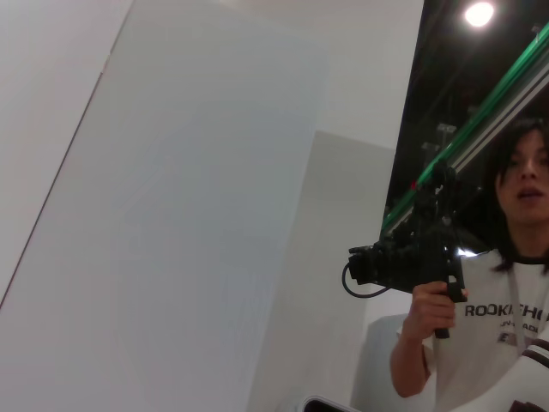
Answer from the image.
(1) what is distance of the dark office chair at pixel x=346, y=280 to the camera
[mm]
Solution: This photo doesn't show any dark office chair.
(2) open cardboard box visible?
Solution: no
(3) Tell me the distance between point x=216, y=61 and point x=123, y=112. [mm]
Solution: approx. 182 millimeters
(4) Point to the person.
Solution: x=507, y=283
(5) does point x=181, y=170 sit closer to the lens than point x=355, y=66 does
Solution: yes
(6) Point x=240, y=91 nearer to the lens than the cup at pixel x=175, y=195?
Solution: I don't see the cup anywhere in the frame.
